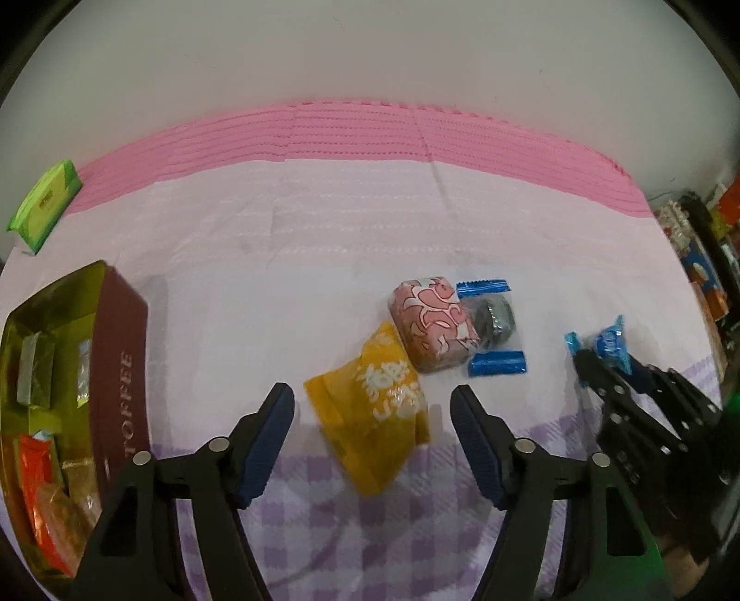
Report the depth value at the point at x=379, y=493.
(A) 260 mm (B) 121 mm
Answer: B
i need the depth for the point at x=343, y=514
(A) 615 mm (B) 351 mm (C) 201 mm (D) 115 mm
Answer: D
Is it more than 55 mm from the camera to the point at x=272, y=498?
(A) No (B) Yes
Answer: B
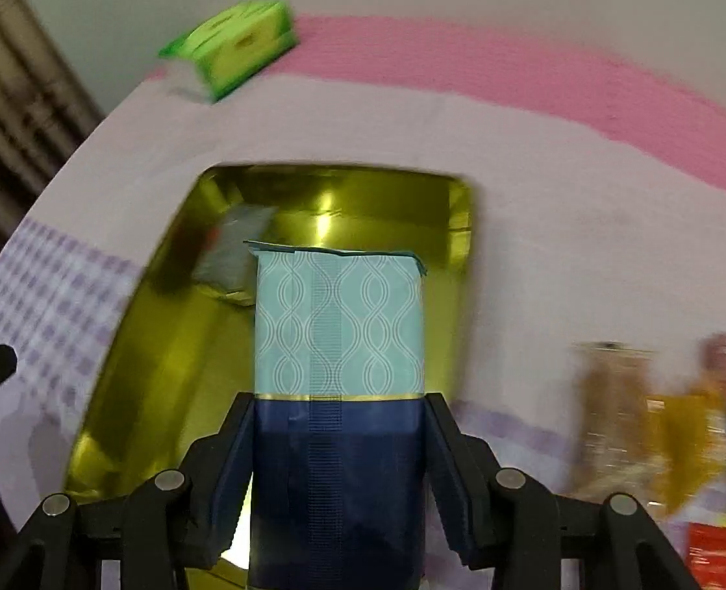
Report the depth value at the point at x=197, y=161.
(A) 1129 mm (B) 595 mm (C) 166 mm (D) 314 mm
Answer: D
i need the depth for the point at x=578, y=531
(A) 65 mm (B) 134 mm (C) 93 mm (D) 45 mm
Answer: A
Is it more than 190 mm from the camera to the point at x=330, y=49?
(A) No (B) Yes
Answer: B
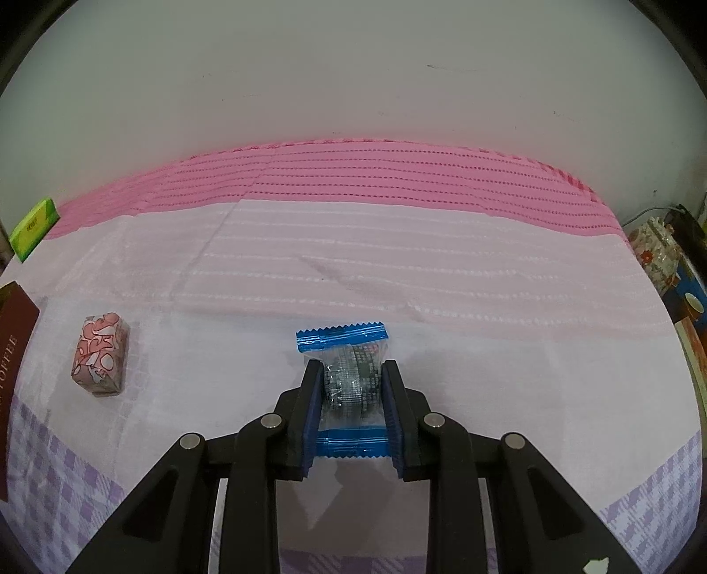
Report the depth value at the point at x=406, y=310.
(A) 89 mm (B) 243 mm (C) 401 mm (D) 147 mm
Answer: D
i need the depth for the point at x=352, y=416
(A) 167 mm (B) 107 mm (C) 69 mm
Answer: B
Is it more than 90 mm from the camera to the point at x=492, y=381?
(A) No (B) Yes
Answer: B
